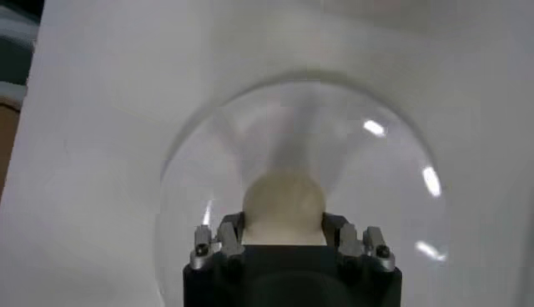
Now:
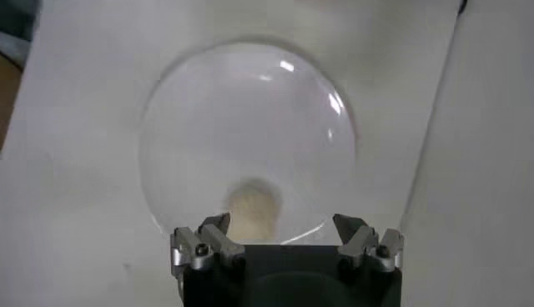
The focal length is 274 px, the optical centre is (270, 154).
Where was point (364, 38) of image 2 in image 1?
[415, 92]
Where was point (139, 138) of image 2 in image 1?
[148, 221]
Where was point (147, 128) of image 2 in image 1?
[157, 209]
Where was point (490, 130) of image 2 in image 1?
out of view
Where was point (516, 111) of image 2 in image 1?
out of view
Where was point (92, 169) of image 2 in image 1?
[93, 260]
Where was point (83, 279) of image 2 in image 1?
out of view
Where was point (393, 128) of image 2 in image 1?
[455, 199]
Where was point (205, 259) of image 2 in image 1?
on the gripper
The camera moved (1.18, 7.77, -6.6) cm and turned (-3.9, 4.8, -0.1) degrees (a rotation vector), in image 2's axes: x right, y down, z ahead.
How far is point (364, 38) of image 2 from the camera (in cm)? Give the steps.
Match in image 1: (415, 92)
Lens distortion: small
With the camera's turn undone = (415, 92) rotated by (3.9, -4.8, 0.1) degrees = (389, 75)
Disparity in y = 75 − 38 = 37 px
Pixels from centre = 75 − 154 = -79 px
Depth = (focal length × move down − pixels from centre × move ahead) ÷ disparity = (274 × 7.77 − (-79) × (-6.6)) ÷ 37 = (2128.98 − 521.4) ÷ 37 = 1607.58 ÷ 37 = 43.4 cm
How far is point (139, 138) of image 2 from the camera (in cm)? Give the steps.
Match in image 1: (148, 221)
Lens distortion: small
With the camera's turn undone = (148, 221) rotated by (3.9, -4.8, 0.1) degrees = (121, 204)
Disparity in y = 204 − 138 = 66 px
Pixels from centre = 204 − 154 = 50 px
Depth = (focal length × move down − pixels from centre × move ahead) ÷ disparity = (274 × 7.77 − 50 × (-6.6)) ÷ 66 = (2128.98 − (-330)) ÷ 66 = 2458.98 ÷ 66 = 37.3 cm
